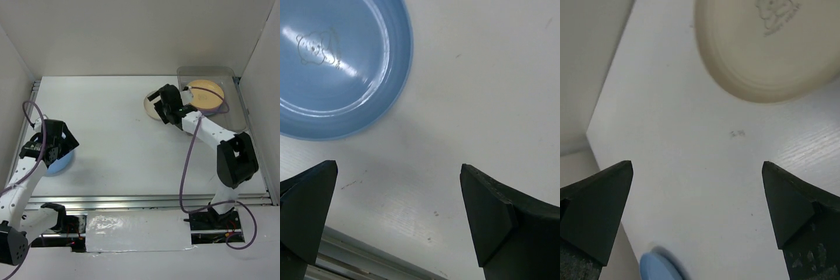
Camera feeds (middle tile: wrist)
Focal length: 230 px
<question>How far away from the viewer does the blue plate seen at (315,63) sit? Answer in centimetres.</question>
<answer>24.1 cm</answer>
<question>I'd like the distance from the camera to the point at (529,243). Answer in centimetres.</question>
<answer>6.7 cm</answer>
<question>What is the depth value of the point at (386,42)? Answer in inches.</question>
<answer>10.0 in</answer>
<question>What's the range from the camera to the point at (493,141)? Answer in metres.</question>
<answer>0.322 m</answer>
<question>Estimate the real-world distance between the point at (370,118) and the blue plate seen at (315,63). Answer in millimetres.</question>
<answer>82 mm</answer>
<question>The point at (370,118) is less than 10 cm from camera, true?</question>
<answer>no</answer>
